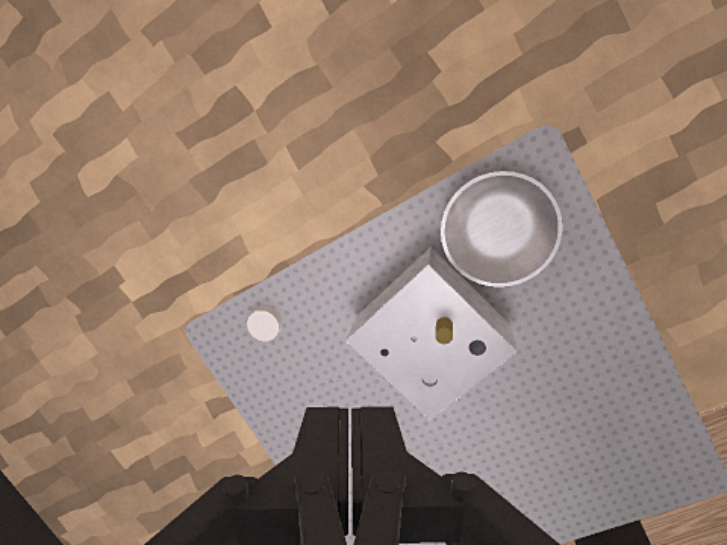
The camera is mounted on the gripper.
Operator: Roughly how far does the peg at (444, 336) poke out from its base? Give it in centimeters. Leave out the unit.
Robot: 2.1
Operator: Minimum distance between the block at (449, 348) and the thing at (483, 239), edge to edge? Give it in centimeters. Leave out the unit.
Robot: 0.5
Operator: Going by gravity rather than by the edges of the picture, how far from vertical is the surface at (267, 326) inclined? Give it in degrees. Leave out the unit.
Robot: 90
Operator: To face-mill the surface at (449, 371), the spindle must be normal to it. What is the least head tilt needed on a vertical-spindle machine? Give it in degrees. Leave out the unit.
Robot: 0
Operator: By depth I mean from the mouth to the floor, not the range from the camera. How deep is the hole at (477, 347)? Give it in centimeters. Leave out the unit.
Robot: 1.6
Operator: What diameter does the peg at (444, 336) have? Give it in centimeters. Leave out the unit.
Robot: 1.3
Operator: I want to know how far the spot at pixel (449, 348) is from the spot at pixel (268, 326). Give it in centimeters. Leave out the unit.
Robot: 16.6
